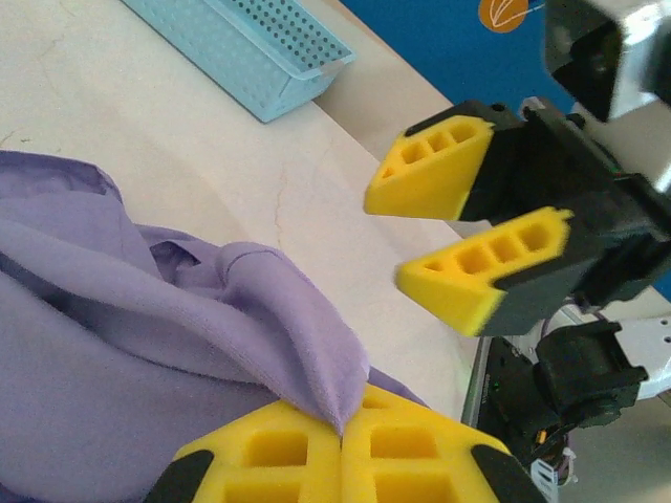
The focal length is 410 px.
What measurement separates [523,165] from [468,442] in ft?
0.535

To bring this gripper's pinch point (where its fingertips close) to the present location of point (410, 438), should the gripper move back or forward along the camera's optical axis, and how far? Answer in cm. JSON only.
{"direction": "back", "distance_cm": 2.1}

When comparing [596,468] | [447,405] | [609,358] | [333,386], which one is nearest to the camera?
[333,386]

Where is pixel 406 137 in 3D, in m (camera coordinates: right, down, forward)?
(0.033, -0.053, 0.193)

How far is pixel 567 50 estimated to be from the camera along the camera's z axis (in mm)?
152

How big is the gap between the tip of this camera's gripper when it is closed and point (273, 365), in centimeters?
1.9

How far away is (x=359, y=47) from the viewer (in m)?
0.637

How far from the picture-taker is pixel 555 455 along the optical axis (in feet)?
1.569

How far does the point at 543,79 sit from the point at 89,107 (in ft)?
1.839

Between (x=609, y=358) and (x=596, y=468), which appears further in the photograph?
(x=596, y=468)

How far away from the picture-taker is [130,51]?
48.3 centimetres

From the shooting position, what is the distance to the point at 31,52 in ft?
1.318

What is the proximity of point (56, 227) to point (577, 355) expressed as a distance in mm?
443

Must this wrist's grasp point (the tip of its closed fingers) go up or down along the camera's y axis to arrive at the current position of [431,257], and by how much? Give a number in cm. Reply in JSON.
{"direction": "up", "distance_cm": 3.2}

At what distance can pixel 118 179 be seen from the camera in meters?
0.372

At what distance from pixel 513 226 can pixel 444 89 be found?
1.751 feet

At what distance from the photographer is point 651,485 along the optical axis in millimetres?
553

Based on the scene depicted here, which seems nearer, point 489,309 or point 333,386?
point 333,386

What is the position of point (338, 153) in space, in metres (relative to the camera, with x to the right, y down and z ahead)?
(0.003, -0.143, 0.605)

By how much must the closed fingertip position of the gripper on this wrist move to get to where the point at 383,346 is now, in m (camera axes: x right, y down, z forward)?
(0.048, 0.065, 0.338)

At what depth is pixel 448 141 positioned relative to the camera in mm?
186

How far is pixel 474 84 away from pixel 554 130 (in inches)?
18.90

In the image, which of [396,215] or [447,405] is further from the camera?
[447,405]

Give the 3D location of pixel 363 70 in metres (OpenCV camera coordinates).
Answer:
(0.043, -0.286, 0.652)

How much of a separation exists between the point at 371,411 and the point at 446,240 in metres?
0.578

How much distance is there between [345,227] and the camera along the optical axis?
51.2cm

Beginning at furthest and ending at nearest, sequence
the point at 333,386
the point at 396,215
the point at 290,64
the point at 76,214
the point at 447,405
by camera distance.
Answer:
1. the point at 290,64
2. the point at 447,405
3. the point at 76,214
4. the point at 396,215
5. the point at 333,386
